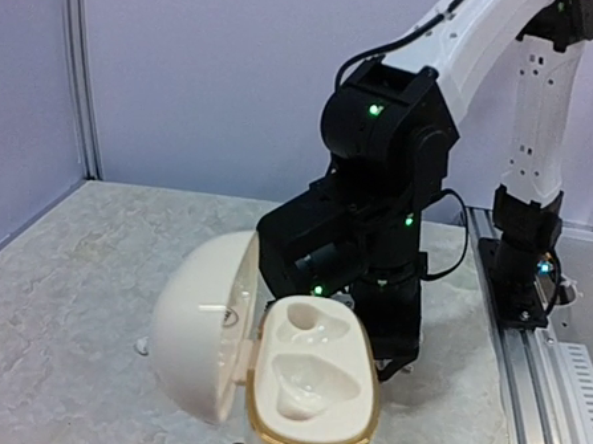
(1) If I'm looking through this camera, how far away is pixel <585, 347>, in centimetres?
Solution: I'd estimate 45.9 cm.
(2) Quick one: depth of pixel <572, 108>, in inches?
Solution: It's roughly 24.9 in from the lens.
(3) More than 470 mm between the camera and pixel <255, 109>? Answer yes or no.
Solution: yes
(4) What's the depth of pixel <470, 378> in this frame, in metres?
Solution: I'd say 0.427 m.
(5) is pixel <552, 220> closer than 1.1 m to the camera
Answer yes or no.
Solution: yes
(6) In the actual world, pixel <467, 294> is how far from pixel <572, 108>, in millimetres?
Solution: I get 376 mm.
